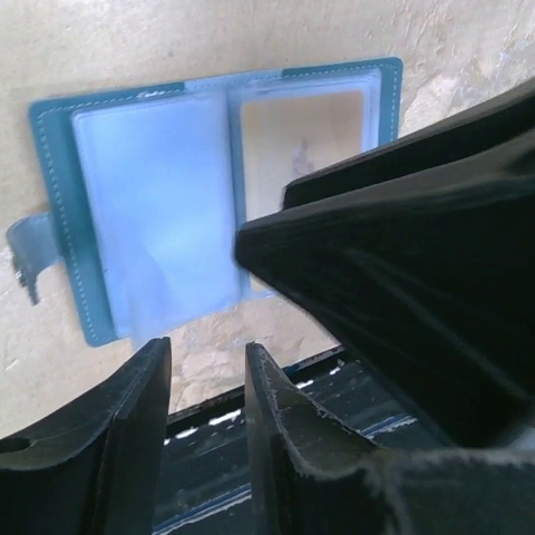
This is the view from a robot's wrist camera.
- Suppose you stand behind the camera facing the same way. Which shoulder, right or left, is the card holder at (x=171, y=158) closer to?
(A) right
(B) left
- B
- If this photo were printed on thin paper and viewed from the front, which side would the card holder at (x=171, y=158) be on, right or left?
(A) left
(B) right
- A
